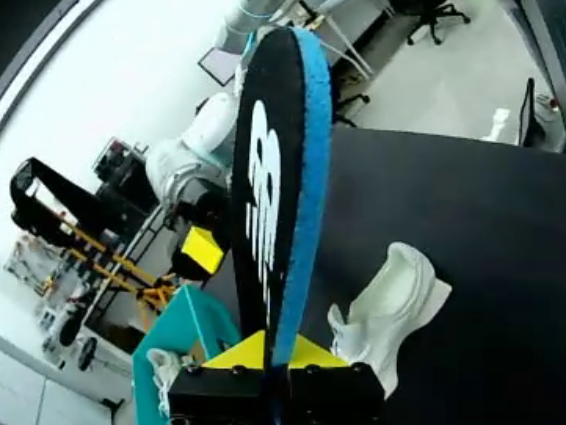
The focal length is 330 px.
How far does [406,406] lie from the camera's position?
39.3cm

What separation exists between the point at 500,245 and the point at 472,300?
0.321 feet

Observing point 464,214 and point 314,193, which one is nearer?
point 314,193

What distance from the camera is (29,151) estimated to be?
2493 millimetres

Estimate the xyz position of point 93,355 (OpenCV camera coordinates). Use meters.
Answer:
(-1.489, 1.134, 2.130)

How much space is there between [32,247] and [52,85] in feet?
5.403

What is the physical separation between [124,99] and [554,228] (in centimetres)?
323.0

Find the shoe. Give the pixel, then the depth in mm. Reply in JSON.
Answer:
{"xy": [392, 309], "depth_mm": 446}

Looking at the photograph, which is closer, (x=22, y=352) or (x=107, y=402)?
(x=22, y=352)

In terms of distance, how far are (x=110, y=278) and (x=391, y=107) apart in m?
2.721

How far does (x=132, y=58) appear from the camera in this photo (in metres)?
2.673

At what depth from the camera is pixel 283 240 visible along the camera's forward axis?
0.282 feet

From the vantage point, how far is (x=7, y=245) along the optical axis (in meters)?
2.574

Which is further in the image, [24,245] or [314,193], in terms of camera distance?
[24,245]

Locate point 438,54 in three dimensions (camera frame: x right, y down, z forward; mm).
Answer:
(1303, -1315, 2325)

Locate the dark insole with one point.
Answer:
(279, 182)

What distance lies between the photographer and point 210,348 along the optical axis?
0.611m

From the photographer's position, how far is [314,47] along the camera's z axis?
0.079m

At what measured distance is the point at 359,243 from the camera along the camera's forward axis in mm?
678
